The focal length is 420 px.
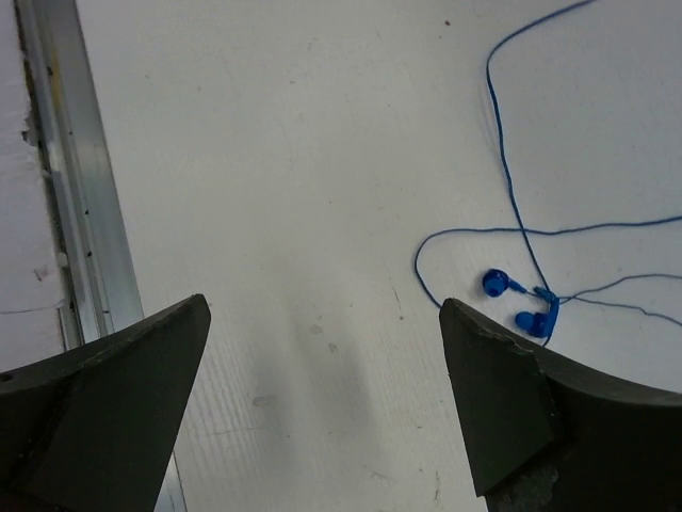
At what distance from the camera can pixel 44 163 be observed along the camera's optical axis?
0.274 metres

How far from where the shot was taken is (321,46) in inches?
12.17

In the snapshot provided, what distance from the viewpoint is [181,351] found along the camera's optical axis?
0.409 ft

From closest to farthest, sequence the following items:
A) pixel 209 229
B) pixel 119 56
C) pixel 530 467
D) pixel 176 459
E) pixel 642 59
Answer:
pixel 530 467 → pixel 176 459 → pixel 209 229 → pixel 119 56 → pixel 642 59

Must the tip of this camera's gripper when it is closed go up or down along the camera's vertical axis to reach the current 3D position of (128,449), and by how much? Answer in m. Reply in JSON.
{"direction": "down", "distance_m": 0.026}

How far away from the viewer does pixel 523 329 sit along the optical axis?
0.265m

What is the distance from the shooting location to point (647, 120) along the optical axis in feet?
1.031

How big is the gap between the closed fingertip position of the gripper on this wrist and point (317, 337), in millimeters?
115

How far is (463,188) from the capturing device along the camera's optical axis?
0.291 meters

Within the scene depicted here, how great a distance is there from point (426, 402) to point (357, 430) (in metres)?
0.046

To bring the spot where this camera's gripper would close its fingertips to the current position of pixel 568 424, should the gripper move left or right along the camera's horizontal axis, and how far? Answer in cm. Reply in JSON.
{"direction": "right", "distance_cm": 4.5}

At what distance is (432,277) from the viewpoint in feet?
0.900

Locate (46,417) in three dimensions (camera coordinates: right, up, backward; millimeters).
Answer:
(-47, -25, -66)

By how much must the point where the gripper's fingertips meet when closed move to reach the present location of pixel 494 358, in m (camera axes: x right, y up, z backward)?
(0.044, -0.007, 0.048)

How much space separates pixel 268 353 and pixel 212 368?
0.034m

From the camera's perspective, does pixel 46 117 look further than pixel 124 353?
Yes

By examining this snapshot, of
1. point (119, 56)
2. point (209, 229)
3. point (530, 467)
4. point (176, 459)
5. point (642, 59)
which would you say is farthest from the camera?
point (642, 59)

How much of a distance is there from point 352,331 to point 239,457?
9.9 cm

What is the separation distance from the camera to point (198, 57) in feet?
0.984

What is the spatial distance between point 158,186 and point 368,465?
0.725 ft

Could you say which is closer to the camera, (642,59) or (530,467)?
(530,467)

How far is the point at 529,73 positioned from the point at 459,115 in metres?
0.070

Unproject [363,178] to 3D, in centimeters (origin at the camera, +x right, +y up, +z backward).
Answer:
(1.5, 5.7, -28.7)

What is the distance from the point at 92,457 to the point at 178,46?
0.996 ft

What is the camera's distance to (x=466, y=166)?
0.295 m

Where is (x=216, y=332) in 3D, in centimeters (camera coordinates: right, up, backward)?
(-7.7, -4.3, -25.7)

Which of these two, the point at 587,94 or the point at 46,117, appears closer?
the point at 46,117
